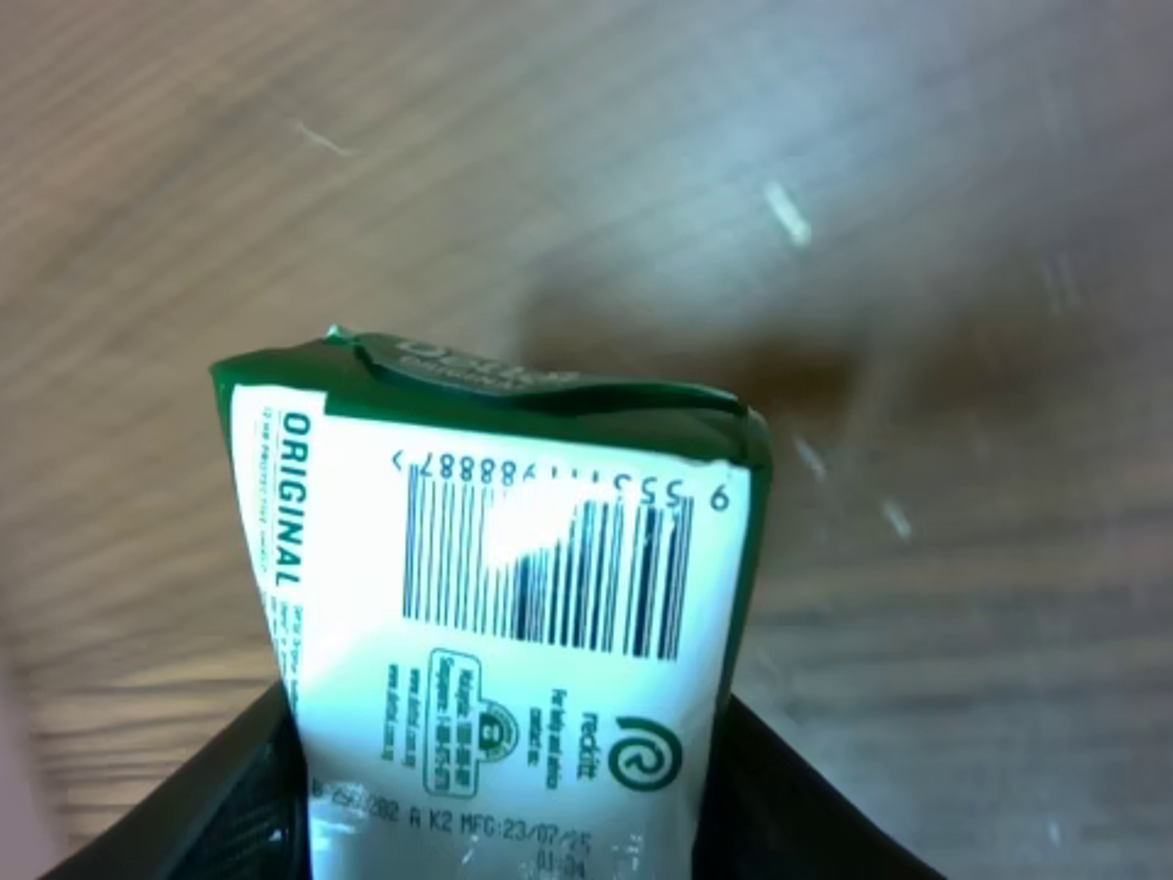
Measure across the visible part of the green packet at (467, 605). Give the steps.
True span ≈ 4.3 cm
Edges: (265, 605), (746, 605)
Span in pixels = 746 - 265 = 481 px
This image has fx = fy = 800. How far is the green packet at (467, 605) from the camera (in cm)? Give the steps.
Distance from the camera = focal length × true span / span in pixels = 800 × 4.3 / 481 = 7.2 cm
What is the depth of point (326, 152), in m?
0.160
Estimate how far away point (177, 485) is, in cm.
19.1
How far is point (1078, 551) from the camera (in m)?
0.124
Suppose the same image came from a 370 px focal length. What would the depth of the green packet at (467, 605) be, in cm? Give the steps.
Distance from the camera = focal length × true span / span in pixels = 370 × 4.3 / 481 = 3.3 cm
